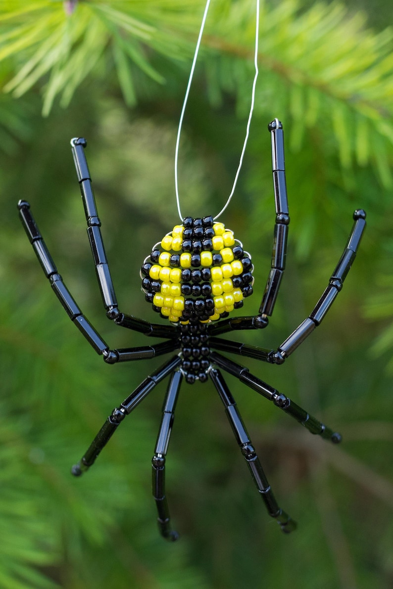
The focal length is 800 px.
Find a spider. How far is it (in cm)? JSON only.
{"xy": [197, 319], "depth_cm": 15.4}
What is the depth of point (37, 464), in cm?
18.3
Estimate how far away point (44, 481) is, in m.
0.184
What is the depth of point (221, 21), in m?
0.158
